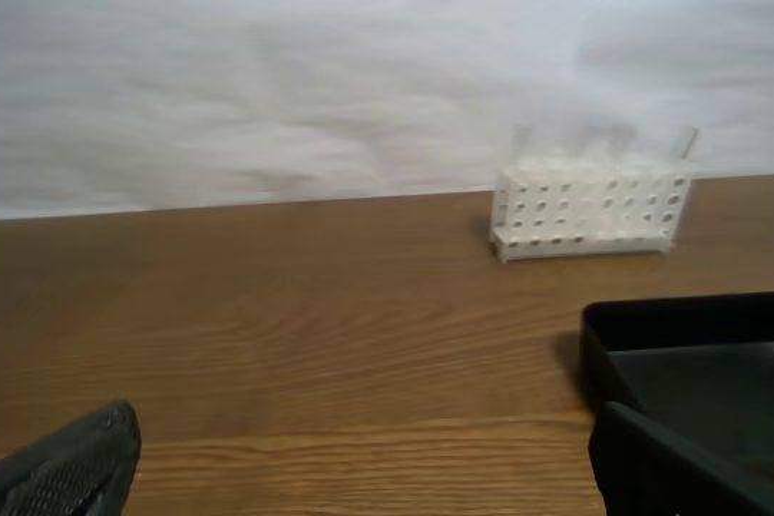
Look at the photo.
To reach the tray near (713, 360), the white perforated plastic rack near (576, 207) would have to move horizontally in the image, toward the right.
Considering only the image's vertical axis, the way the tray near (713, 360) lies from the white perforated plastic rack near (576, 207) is down.
